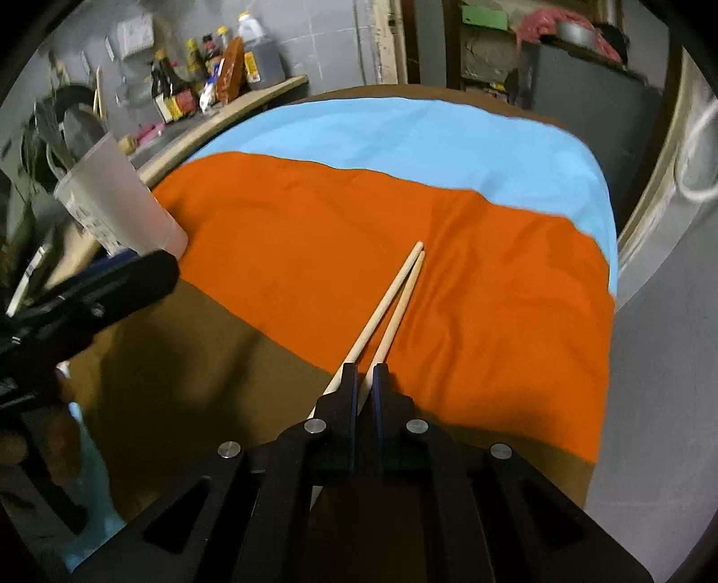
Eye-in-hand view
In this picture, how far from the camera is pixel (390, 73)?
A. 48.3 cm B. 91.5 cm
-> A
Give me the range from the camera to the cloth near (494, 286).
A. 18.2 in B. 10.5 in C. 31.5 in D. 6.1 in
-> D
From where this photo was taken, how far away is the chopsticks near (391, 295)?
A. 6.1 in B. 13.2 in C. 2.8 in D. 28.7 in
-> A
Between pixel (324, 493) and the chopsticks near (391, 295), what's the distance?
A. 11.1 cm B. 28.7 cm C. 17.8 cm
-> A
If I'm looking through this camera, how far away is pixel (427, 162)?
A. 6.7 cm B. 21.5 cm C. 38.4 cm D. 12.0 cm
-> B
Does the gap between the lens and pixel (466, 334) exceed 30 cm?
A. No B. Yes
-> A
